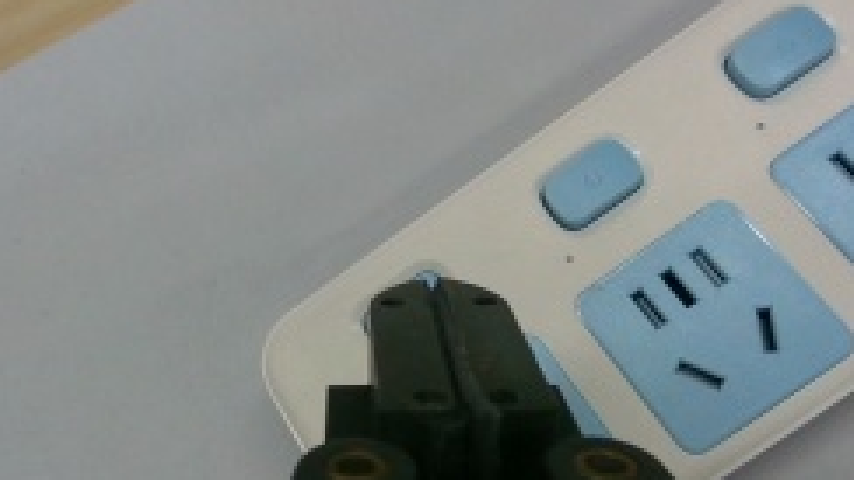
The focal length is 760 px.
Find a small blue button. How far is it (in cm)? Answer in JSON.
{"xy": [785, 47], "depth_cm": 13.9}
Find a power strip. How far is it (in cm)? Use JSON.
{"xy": [806, 187], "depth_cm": 13.3}
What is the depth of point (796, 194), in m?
0.13
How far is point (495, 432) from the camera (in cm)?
7.8
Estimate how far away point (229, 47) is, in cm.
21.4
